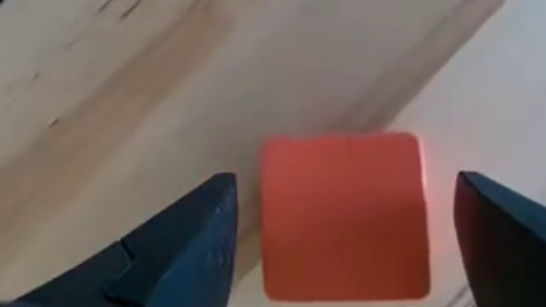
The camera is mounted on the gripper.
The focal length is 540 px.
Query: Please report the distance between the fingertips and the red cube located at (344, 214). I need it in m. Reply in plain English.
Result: From the fingertips, the distance to the red cube located at (344, 214) comes to 0.010 meters.
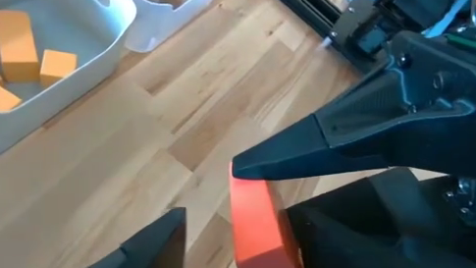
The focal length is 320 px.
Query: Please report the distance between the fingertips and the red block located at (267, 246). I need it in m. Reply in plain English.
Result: From the fingertips, the distance to the red block located at (267, 246) comes to 0.020 meters.
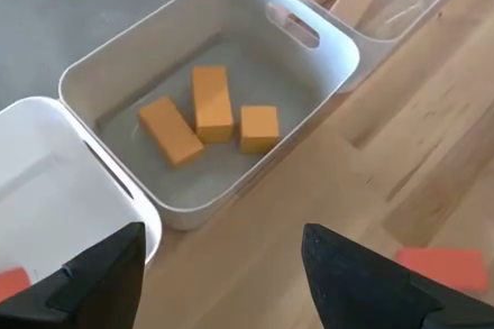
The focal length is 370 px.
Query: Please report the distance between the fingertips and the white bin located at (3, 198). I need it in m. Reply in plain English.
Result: From the fingertips, the distance to the white bin located at (3, 198) comes to 0.244 meters.
